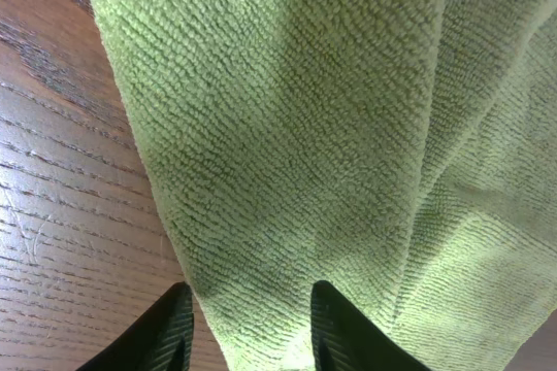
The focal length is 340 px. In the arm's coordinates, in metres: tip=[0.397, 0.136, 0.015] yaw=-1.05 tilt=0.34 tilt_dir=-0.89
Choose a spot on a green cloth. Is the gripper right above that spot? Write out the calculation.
Green cloth: at (357, 127)
Going straight down, the gripper lands at: (238, 289)
Offset right in the image ~ 0.035 m
Offset up in the image ~ 0.048 m
Image right, in the arm's axes = (cos(yaw), sin(yaw)) = (cos(-1.05), sin(-1.05)) = (0.498, -0.867)
Image up, in the arm's axes = (-sin(yaw), cos(yaw)) = (0.867, 0.498)
Move = offset right * image right + offset up * image up = 0.035 * (0.498, -0.867) + 0.048 * (0.867, 0.498) = (0.059, -0.006) m
Goal = tip + move = (0.397, 0.136) + (0.059, -0.006) = (0.456, 0.130) m
Distance to move = sqrt(0.059**2 + (-0.006)**2) = 0.059 m
Lined up (within 0.02 m)? 0.059 >= 0.02, so no
